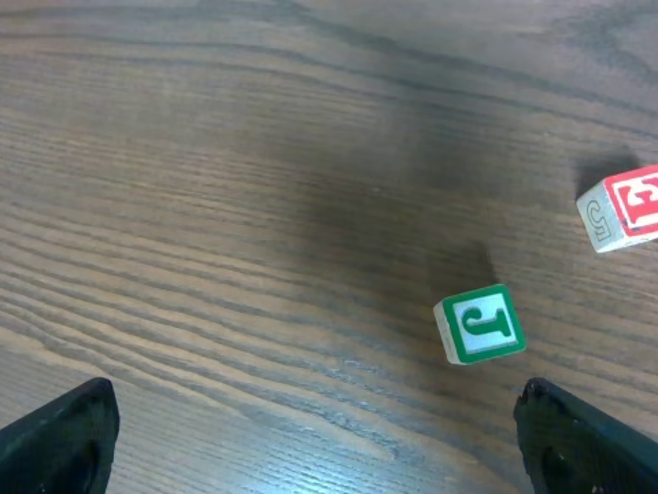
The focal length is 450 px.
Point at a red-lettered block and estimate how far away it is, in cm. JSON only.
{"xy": [634, 207], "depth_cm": 19.9}
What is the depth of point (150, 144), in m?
0.27
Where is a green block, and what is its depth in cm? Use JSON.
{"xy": [476, 314], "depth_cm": 19.7}
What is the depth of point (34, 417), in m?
0.07
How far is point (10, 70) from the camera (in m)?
0.30
